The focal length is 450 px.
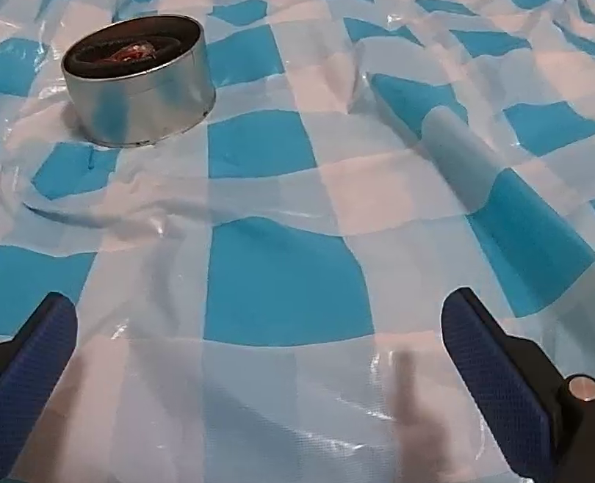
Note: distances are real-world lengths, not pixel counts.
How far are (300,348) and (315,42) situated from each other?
0.238 m

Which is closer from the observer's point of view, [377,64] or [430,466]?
[430,466]

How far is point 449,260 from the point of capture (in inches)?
6.71

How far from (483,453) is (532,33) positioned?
1.094ft

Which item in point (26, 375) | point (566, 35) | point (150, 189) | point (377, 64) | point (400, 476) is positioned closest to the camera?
point (26, 375)

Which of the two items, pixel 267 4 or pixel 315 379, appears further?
pixel 267 4

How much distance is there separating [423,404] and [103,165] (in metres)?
0.207

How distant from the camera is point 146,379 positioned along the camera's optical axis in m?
0.135

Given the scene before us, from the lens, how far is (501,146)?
239mm

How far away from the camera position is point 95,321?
154 mm

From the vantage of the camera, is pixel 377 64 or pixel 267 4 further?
pixel 267 4

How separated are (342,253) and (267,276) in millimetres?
30

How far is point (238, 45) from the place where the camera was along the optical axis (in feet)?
1.020

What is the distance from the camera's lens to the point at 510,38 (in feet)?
1.027

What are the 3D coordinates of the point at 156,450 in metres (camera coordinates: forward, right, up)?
(0.121, -0.040, -0.064)

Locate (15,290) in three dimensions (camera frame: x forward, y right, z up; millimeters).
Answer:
(162, -116, -24)

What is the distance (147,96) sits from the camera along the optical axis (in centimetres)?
23.6

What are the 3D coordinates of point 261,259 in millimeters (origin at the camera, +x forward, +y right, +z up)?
(167, -13, -7)

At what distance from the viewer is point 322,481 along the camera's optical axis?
117mm

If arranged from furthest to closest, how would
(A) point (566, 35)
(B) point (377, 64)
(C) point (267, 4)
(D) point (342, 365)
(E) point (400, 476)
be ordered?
1. (C) point (267, 4)
2. (A) point (566, 35)
3. (B) point (377, 64)
4. (D) point (342, 365)
5. (E) point (400, 476)

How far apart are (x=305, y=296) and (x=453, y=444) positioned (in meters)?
0.071

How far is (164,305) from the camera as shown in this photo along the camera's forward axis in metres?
0.153

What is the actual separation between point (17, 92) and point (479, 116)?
1.054 feet
